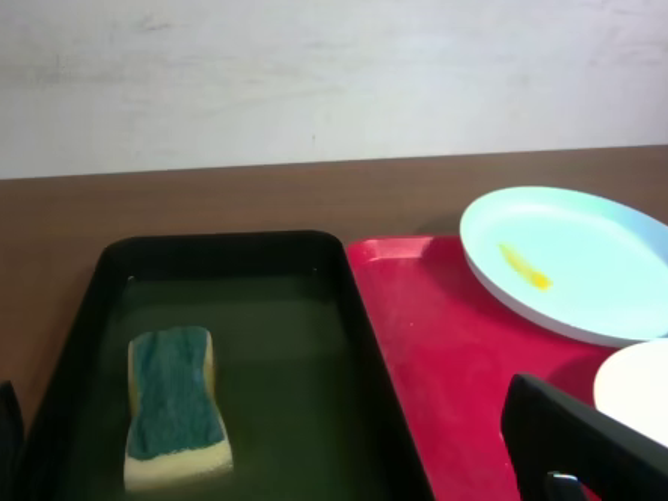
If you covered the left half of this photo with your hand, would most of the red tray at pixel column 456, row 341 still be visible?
yes
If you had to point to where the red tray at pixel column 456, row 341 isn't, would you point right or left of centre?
left
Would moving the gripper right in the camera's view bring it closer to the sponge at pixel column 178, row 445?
no
